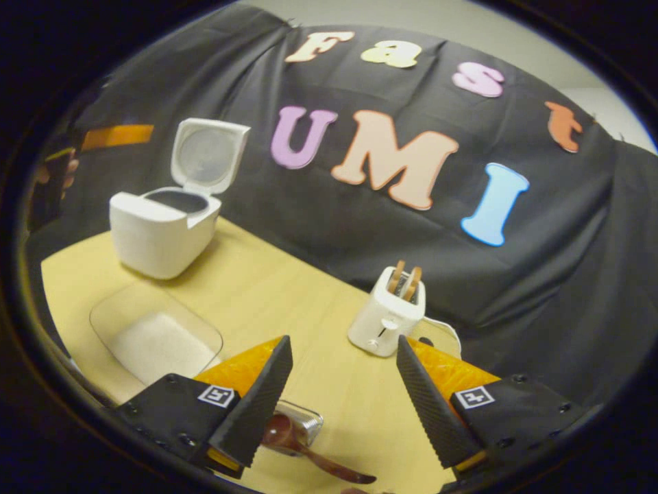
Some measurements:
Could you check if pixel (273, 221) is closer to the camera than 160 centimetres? Yes
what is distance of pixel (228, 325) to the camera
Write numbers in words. Forty centimetres
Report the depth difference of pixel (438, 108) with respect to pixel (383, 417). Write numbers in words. Twenty-five centimetres
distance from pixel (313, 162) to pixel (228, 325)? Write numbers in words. Sixty-seven centimetres
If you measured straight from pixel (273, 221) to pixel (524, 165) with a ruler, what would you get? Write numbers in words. One hundred centimetres
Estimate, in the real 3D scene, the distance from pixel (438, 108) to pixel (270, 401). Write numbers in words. Eighty-seven centimetres
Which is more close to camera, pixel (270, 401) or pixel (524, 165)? Pixel (270, 401)
